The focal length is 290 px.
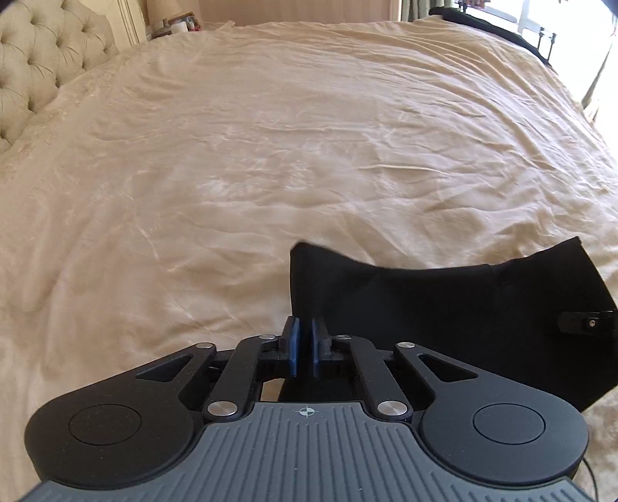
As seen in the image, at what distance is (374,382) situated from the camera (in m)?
0.072

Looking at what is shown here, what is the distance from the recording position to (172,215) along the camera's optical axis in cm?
33.0

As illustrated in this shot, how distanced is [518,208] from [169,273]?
1.475ft

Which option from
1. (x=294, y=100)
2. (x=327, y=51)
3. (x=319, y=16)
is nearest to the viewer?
(x=294, y=100)

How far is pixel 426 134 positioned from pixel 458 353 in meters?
0.349

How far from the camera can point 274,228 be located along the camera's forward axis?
1.007 feet

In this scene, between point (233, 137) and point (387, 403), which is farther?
point (233, 137)

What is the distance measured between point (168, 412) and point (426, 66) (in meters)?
0.867

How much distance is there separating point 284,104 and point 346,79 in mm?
182

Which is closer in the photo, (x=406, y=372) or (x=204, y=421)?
(x=204, y=421)

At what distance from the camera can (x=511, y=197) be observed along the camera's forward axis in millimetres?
320

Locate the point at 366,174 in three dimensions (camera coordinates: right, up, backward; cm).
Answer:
(7.8, 10.6, -34.7)

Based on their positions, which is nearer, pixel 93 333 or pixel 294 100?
pixel 93 333

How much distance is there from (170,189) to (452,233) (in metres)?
0.366

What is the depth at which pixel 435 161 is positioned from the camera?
360 mm

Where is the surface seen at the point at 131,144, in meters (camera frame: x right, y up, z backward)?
(-0.336, 0.220, -0.448)

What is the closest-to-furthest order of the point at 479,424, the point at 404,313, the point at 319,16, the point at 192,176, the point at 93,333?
the point at 479,424, the point at 404,313, the point at 93,333, the point at 192,176, the point at 319,16

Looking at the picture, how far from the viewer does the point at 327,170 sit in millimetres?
355

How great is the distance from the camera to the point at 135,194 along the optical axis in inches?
14.23

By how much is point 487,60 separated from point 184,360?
107.5 cm

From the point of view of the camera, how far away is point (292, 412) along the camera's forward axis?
60mm

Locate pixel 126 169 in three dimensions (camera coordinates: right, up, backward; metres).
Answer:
(-0.304, 0.151, -0.401)

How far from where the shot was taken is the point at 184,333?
0.810 feet
